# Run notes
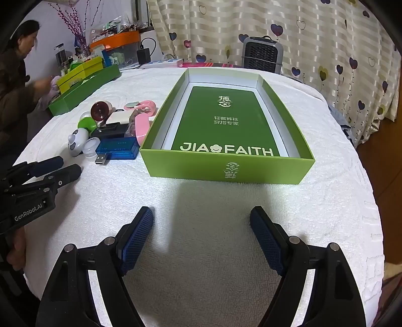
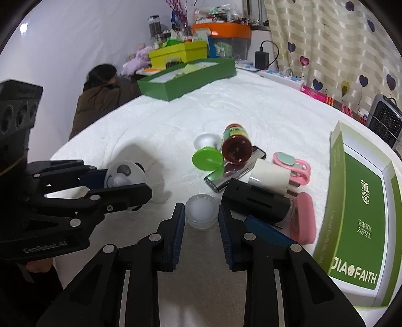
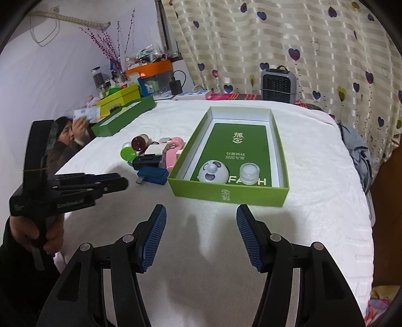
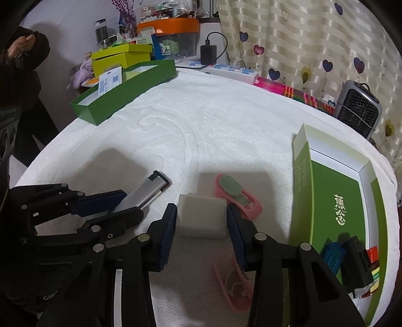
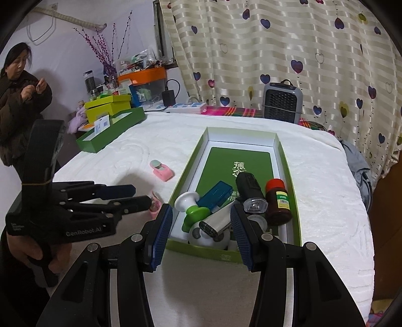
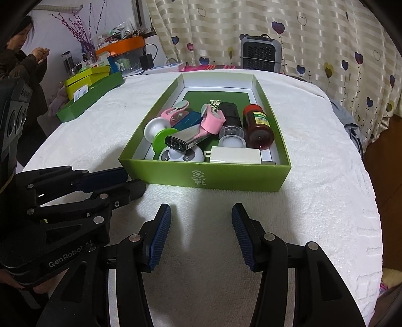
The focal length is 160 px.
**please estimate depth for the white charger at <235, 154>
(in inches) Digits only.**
4.5

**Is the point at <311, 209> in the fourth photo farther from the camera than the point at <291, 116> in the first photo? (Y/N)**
N

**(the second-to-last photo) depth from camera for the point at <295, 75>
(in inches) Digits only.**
19.5

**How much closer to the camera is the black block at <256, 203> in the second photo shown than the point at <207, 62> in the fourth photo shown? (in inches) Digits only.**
10.1

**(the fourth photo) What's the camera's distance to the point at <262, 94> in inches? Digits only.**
10.7

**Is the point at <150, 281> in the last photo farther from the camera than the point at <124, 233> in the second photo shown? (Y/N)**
N

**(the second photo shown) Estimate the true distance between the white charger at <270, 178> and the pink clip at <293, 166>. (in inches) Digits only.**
1.3

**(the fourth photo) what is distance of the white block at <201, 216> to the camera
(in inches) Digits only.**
4.4

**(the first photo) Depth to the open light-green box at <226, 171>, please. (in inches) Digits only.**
4.8

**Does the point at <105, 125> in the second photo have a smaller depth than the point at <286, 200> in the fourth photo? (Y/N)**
N

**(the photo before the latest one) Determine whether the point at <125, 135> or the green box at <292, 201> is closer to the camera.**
green box at <292, 201>

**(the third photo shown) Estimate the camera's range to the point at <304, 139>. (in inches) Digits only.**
10.3

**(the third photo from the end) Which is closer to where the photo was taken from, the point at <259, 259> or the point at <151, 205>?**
point at <259, 259>

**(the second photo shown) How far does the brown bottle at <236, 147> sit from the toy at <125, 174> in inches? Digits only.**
4.1

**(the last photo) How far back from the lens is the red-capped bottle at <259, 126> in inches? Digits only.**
5.4

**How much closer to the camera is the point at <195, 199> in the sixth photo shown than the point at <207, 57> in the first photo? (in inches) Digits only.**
17.6

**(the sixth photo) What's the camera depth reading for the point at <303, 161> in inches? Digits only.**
5.7

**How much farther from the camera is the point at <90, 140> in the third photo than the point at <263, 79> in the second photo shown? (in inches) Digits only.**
27.2

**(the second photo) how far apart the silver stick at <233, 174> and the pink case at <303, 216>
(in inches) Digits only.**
3.2

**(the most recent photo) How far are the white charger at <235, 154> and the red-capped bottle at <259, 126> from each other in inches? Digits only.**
1.9

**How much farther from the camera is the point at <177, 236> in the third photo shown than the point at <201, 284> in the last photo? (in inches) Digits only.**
3.1

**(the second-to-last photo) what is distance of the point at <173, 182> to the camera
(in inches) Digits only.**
9.8

